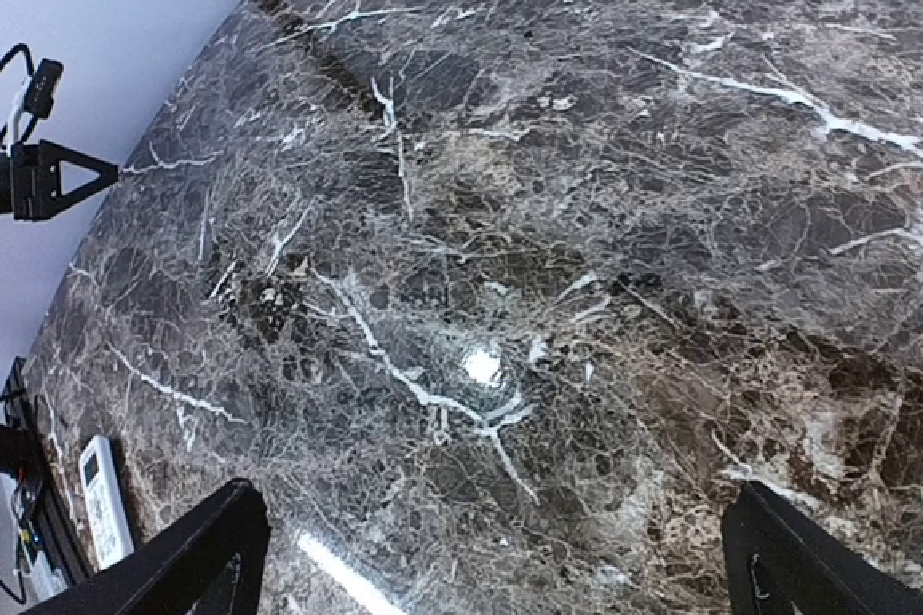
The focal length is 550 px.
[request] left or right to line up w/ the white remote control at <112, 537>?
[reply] Left
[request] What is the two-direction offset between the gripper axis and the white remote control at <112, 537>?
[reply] 0.315 metres to the left, 0.271 metres down
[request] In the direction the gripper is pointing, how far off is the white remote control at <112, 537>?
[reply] 0.128 metres
